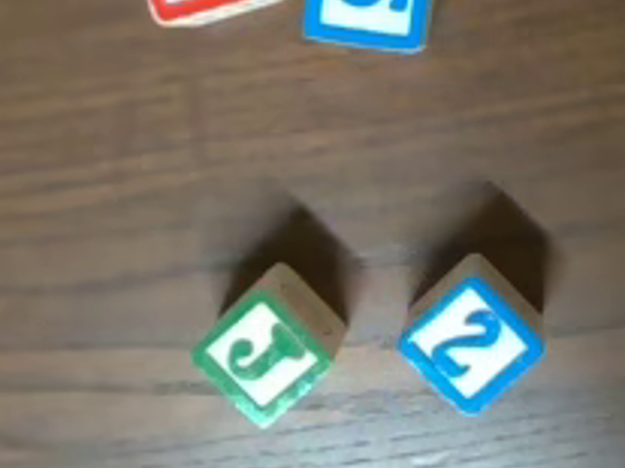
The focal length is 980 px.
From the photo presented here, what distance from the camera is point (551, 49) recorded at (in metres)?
0.271

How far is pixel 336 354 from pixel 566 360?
70 mm

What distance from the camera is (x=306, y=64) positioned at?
0.284 m

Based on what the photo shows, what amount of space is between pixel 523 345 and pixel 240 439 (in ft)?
0.335

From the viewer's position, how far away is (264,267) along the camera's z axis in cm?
29.9

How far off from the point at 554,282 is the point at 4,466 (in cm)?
18.7

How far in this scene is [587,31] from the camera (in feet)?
0.878

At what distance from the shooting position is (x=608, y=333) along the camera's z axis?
0.283m

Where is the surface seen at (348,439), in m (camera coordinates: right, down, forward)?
(0.012, 0.064, 0.305)

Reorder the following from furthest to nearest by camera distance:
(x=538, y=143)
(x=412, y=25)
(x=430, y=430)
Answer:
(x=430, y=430)
(x=538, y=143)
(x=412, y=25)

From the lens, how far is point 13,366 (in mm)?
320

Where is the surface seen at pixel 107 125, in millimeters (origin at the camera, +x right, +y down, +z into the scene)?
(-59, -32, 298)

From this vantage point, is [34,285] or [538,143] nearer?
[538,143]

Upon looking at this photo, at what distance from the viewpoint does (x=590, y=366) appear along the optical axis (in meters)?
0.287

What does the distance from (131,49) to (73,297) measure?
0.256 ft

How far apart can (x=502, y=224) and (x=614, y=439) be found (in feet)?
0.248

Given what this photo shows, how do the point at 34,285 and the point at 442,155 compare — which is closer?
the point at 442,155

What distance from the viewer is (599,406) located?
0.946ft

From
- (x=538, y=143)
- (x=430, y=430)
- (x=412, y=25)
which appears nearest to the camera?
(x=412, y=25)

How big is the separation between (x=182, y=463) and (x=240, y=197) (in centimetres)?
8.9

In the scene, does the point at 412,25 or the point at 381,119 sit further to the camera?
the point at 381,119

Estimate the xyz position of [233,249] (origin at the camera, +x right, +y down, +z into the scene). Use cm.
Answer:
(-2.3, 0.5, 29.9)

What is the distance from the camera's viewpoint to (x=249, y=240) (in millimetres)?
297
